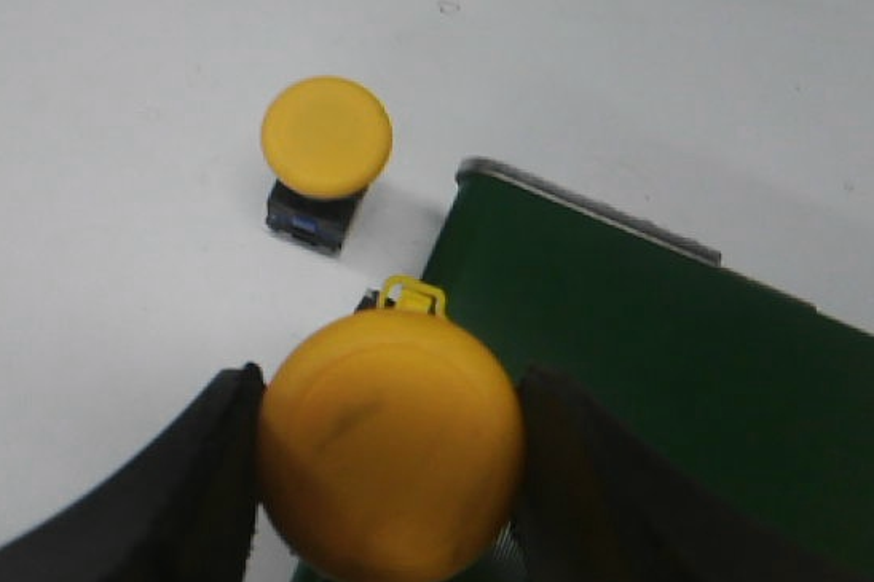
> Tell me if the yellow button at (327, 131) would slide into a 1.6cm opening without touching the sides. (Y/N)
N.
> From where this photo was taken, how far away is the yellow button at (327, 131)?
Its depth is about 229mm.
